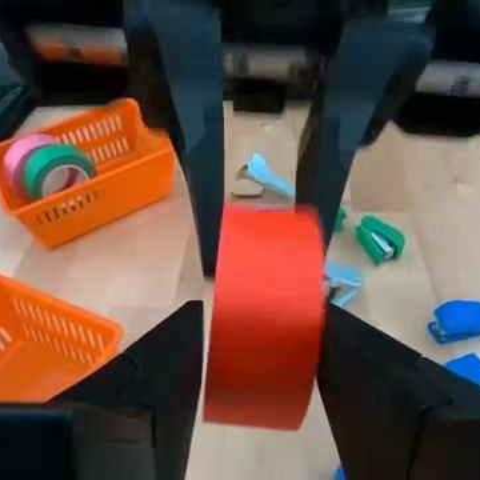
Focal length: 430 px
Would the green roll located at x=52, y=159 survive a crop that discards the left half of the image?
No
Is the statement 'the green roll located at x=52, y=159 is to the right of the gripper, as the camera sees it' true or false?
False
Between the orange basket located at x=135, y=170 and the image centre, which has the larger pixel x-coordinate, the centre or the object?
The centre
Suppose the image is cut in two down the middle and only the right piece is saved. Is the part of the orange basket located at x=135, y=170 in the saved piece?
No
